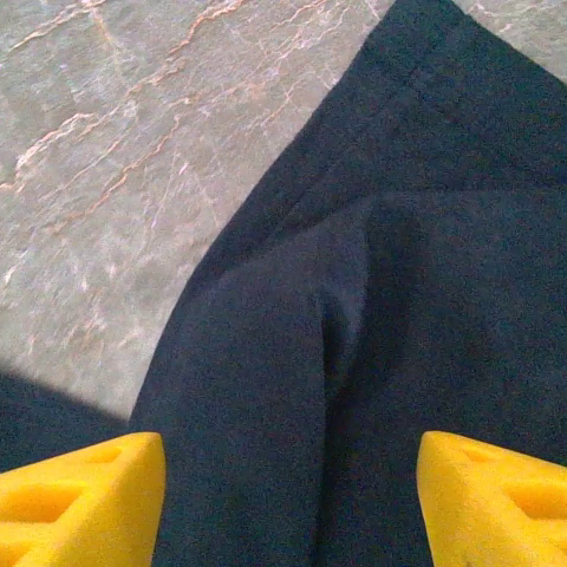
Depth-wise, along the approach, the navy cloth near (441,262) lies in front of the fingers by 4.7 centimetres.
Measured left/right from the fingertips, the navy cloth near (441,262) sits 4.1 centimetres right.
